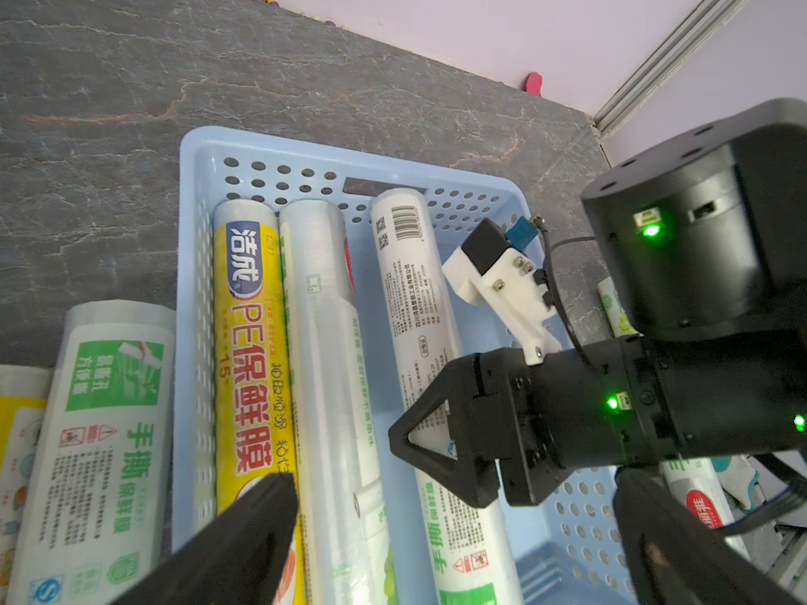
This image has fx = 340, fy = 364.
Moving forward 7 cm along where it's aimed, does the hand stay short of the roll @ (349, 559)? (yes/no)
no
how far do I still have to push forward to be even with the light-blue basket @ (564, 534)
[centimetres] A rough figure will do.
10 cm
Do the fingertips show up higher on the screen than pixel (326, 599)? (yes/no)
yes
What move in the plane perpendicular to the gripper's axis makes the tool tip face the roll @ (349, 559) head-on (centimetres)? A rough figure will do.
left 5 cm / down 11 cm
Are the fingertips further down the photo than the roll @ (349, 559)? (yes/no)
no
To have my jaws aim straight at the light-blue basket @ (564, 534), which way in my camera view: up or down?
down
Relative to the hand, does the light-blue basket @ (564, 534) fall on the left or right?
right
